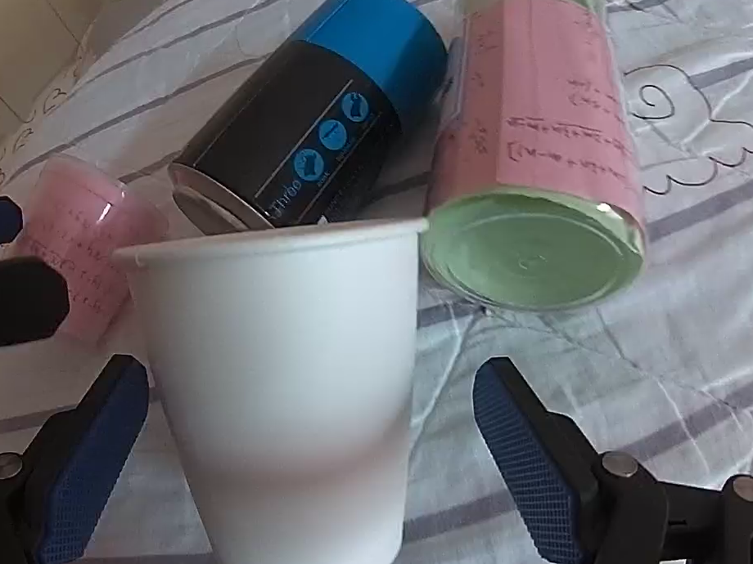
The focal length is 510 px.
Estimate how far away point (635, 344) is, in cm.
13.1
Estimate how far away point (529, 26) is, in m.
0.138
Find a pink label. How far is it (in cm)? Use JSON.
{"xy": [533, 106], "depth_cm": 12.0}
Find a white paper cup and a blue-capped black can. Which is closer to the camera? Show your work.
White paper cup: pixel (278, 338), depth: about 8.5 cm
Blue-capped black can: pixel (297, 147), depth: about 16.1 cm
Depths: 8.5 < 16.1
Closer: white paper cup
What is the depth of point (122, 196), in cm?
18.8
